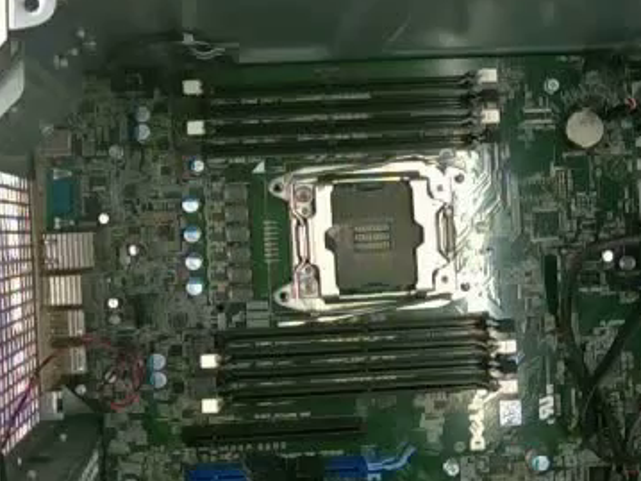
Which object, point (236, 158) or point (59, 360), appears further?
point (236, 158)

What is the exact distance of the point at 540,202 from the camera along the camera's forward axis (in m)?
0.379

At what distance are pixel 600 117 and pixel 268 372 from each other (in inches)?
8.63

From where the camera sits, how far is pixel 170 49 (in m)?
0.310

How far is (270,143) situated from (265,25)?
0.279 ft

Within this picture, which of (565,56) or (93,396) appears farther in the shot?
(565,56)

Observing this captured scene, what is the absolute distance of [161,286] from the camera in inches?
13.97

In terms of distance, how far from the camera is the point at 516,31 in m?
0.335

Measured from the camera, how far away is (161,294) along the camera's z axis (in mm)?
355

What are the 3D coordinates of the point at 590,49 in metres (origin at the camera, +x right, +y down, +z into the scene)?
(0.139, -0.099, 0.376)

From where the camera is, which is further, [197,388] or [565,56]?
[565,56]

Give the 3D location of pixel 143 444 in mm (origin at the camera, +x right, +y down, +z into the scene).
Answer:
(-90, 104, 354)

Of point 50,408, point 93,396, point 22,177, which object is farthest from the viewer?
point 93,396

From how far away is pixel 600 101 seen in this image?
0.382 meters

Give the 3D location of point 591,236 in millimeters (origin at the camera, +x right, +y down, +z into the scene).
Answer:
(141, -2, 383)

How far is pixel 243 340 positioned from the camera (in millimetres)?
357

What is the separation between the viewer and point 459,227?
14.64 inches

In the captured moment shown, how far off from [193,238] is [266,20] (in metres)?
0.121

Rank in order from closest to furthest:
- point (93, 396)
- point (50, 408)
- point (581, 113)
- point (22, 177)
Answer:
point (22, 177) < point (50, 408) < point (93, 396) < point (581, 113)

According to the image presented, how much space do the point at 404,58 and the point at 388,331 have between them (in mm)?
140

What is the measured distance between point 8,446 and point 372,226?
7.82 inches

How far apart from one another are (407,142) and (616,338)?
0.144m

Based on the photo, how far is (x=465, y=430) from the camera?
37.4 cm
